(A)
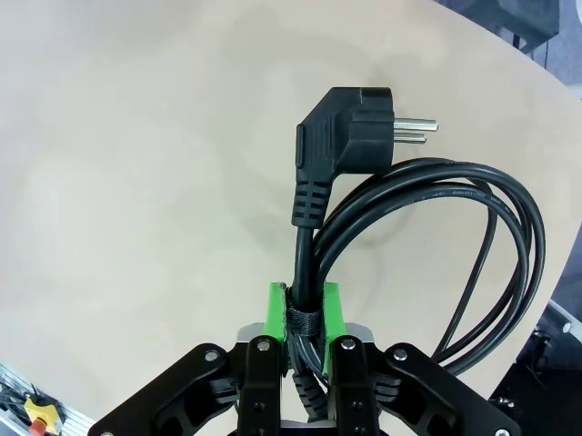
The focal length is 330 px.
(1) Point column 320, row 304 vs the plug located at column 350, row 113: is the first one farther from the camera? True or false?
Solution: true
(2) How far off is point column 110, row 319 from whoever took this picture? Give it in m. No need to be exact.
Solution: 0.31 m
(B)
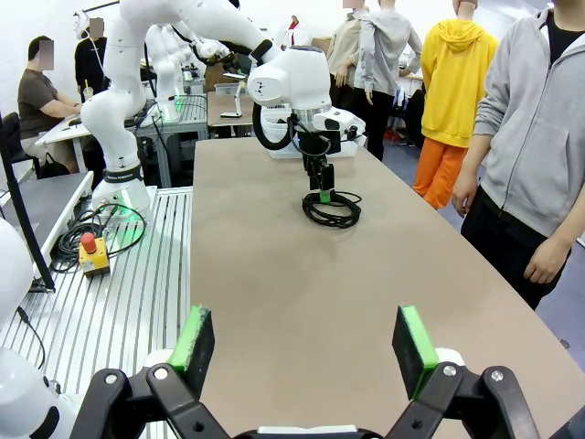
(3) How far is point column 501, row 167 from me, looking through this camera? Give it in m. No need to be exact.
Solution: 0.76 m
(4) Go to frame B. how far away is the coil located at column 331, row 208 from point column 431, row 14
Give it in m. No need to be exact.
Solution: 3.88 m
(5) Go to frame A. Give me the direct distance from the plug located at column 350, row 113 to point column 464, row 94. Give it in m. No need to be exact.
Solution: 0.20 m
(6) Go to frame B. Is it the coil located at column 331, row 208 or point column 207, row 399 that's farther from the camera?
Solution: the coil located at column 331, row 208
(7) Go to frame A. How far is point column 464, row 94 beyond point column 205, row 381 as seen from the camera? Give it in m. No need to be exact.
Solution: 0.15 m
